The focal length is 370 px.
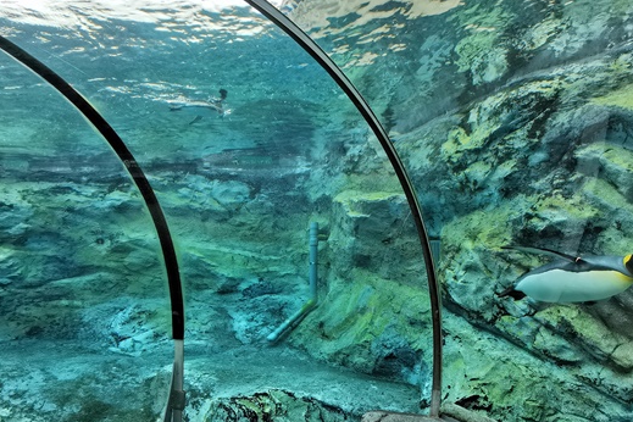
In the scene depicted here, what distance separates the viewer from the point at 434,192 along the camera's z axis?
334 centimetres

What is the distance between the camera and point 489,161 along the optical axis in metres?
2.96

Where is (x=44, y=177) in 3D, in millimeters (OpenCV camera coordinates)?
(-2727, -300, 4320)

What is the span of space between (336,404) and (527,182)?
2.49 metres

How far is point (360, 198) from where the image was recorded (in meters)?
3.86

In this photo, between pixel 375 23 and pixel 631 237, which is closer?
pixel 631 237

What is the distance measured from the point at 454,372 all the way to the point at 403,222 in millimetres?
1461

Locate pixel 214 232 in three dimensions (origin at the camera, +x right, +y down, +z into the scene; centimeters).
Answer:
(-105, 26, 419)

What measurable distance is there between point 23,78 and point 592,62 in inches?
196

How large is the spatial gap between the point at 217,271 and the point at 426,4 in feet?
10.5

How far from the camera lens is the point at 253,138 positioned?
161 inches

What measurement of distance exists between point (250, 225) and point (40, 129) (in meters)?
2.22

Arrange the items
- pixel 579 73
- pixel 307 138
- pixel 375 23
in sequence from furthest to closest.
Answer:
1. pixel 307 138
2. pixel 375 23
3. pixel 579 73

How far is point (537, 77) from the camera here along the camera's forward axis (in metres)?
2.66

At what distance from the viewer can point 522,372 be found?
2.52 metres

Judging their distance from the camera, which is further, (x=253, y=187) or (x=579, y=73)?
(x=253, y=187)

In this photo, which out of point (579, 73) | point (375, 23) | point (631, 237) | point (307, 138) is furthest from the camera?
point (307, 138)

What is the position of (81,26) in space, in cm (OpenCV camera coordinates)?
(-186, -147, 351)

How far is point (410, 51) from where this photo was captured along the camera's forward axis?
325 centimetres

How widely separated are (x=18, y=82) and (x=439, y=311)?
15.0ft

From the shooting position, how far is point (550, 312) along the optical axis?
95.6 inches

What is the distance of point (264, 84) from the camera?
12.7 feet

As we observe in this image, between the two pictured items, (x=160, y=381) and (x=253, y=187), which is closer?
(x=160, y=381)
